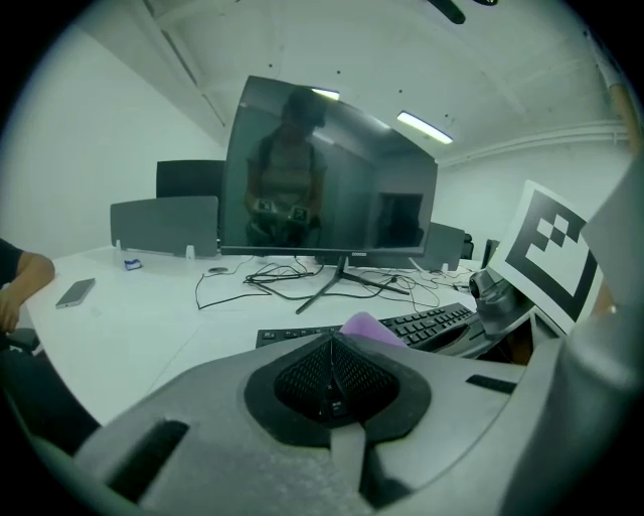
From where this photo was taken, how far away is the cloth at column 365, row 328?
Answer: approx. 12.6 cm
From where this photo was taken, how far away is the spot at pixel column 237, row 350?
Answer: approx. 17.2 cm
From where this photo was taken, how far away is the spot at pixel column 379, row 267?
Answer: approx. 65.0 cm
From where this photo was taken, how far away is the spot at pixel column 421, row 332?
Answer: approx. 20.6 cm
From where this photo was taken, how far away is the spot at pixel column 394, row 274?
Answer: approx. 58.8 cm
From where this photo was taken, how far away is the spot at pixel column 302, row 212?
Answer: approx. 29.2 cm
